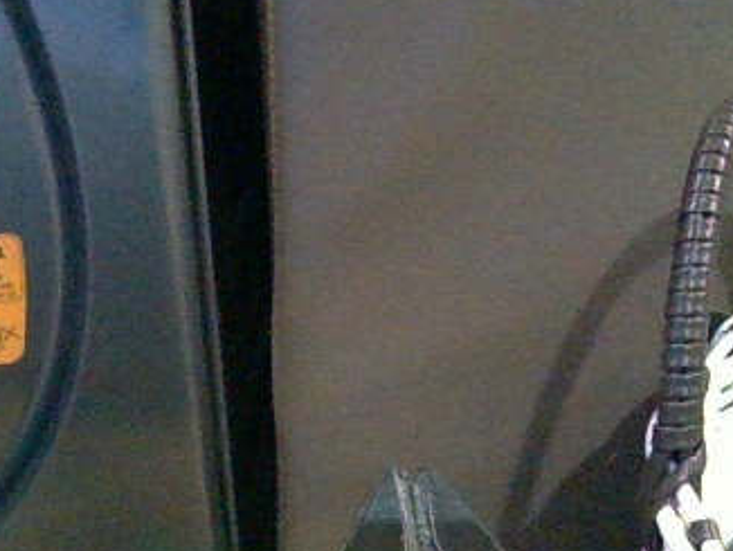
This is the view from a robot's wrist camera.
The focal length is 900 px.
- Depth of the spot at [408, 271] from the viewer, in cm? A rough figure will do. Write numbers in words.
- thirty-seven centimetres
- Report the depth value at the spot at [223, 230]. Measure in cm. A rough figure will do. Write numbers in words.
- thirty-seven centimetres
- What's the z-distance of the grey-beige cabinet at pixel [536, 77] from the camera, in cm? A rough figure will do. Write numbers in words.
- thirty-three centimetres
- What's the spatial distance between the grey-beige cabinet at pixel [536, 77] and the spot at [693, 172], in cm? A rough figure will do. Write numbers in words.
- nine centimetres
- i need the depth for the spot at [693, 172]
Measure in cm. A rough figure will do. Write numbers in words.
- twenty-five centimetres
